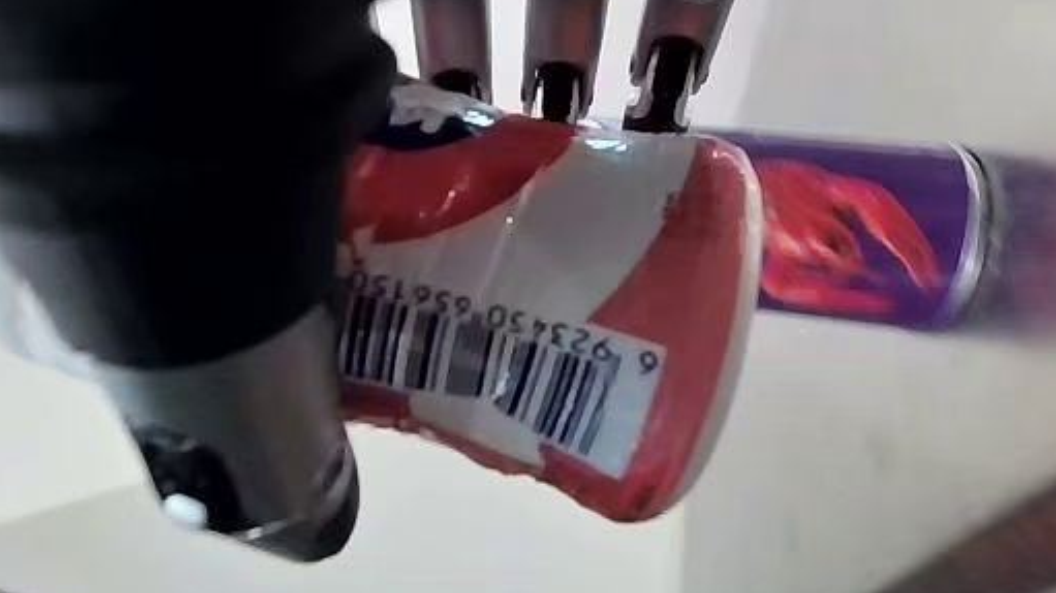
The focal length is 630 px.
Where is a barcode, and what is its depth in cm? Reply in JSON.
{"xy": [395, 344], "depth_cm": 9.3}
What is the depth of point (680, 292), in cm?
8.8
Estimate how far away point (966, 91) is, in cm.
19.3
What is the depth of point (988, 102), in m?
0.179
